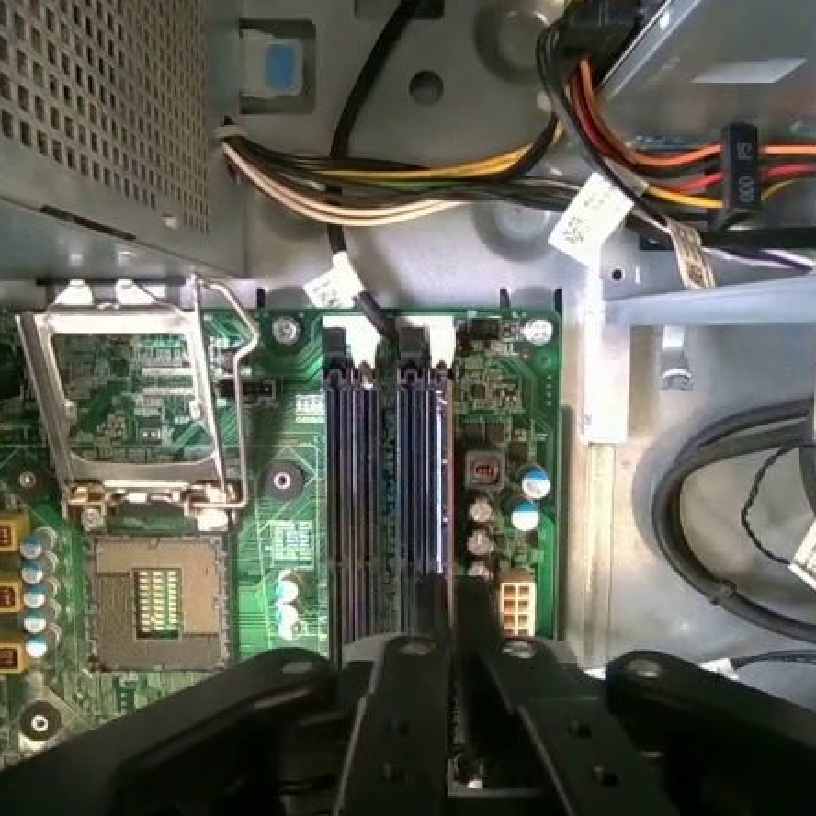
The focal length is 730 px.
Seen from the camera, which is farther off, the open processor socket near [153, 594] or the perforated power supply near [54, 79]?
The open processor socket
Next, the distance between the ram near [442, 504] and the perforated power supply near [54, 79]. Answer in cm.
About 13.8 centimeters
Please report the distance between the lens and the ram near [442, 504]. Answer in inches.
About 7.9 inches
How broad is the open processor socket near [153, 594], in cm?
About 3.8 centimeters
